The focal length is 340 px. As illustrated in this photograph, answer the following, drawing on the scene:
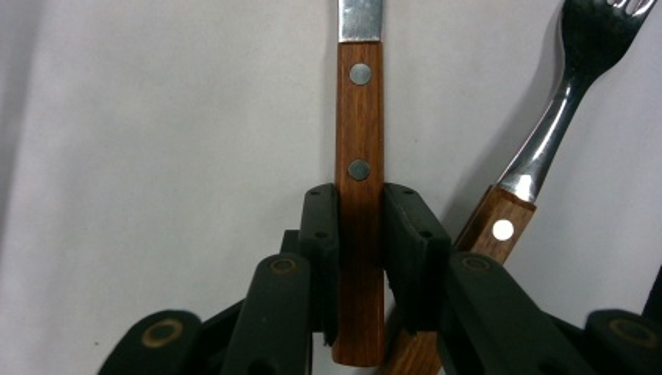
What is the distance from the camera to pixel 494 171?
0.108 m

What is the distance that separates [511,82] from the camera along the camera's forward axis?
0.105 metres

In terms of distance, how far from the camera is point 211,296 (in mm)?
113

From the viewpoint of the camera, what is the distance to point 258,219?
11.0 centimetres

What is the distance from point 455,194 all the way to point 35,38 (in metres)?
0.141

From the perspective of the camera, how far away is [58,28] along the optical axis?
105 mm

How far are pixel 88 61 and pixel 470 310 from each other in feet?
0.416

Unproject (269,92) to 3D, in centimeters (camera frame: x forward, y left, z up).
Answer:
(10.6, 1.9, 3.0)

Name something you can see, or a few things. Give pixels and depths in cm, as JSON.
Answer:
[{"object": "steel-bladed table knife", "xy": [359, 155], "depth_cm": 8.8}]

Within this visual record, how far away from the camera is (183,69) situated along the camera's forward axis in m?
0.106

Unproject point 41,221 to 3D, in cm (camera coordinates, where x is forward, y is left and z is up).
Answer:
(11.1, 9.6, -1.1)

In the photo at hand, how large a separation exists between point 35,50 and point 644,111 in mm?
192

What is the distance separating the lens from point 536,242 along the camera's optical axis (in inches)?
4.33

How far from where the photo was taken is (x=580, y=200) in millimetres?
109

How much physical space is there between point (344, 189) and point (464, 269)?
0.036m
